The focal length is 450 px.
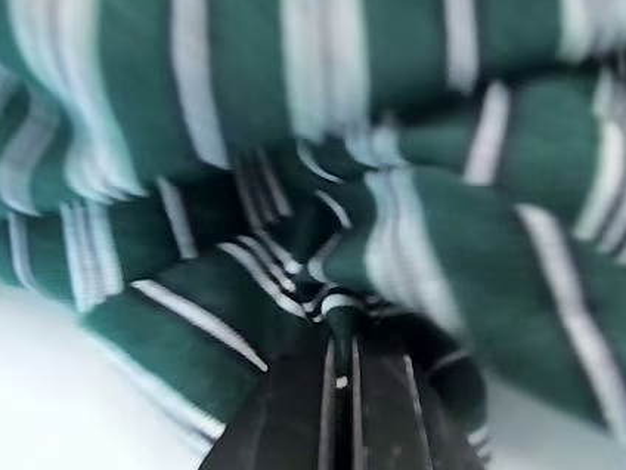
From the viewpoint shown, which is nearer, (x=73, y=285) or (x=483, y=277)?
(x=483, y=277)

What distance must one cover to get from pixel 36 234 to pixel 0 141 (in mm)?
21

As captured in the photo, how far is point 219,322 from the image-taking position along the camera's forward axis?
8.9 centimetres

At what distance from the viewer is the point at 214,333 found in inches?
3.47

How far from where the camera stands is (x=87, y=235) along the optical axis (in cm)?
9.7

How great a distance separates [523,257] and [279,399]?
0.136 feet

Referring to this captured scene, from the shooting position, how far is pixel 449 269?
0.07 m

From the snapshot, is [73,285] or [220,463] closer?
[220,463]

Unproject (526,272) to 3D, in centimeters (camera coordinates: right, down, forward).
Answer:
(3.1, 0.6, 6.4)

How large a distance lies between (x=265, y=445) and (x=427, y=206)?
0.137 feet

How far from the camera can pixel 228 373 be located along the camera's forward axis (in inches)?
3.37

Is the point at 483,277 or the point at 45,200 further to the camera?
the point at 45,200

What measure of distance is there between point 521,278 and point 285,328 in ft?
0.16

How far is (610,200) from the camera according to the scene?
64 millimetres

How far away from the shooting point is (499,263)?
0.211 ft

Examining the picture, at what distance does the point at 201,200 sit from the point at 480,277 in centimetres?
6.1

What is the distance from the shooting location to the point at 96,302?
96 mm

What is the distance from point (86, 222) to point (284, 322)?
47 mm

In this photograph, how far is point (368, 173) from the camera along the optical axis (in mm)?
78

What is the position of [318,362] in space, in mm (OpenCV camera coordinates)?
(1, 20, 69)

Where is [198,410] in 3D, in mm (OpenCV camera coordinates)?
(-22, 34, 84)
